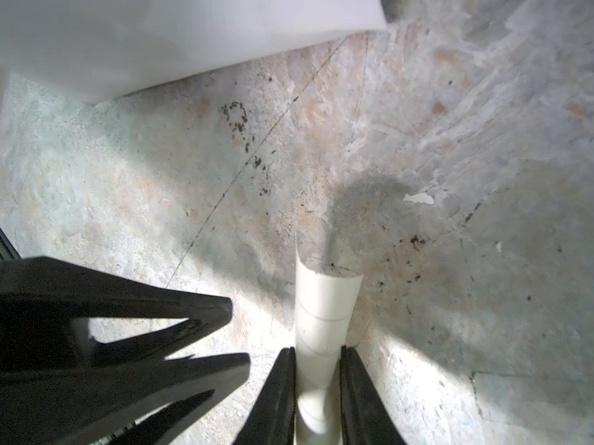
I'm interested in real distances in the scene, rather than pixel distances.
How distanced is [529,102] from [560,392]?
0.092 m

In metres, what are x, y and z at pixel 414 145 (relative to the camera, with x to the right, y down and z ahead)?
(0.047, -0.028, 0.096)

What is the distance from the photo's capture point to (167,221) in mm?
186

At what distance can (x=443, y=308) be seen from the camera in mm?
96

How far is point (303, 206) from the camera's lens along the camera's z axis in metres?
0.125

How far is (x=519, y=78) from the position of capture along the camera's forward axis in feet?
0.255

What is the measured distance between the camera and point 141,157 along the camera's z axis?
7.70 inches

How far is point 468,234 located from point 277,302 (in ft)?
0.319

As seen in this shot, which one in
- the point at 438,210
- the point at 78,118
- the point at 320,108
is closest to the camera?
the point at 438,210

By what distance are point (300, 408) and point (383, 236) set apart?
0.067 m

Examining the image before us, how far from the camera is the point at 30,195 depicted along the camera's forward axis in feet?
1.054

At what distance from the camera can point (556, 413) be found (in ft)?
0.266

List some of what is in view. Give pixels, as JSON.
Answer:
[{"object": "loose receipt", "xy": [326, 304]}]

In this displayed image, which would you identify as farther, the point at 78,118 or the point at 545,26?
the point at 78,118

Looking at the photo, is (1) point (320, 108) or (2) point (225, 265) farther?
(2) point (225, 265)

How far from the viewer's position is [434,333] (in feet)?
0.325

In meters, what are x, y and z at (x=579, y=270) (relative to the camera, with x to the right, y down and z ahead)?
(0.091, 0.015, 0.075)

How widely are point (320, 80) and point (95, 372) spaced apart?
0.420 ft
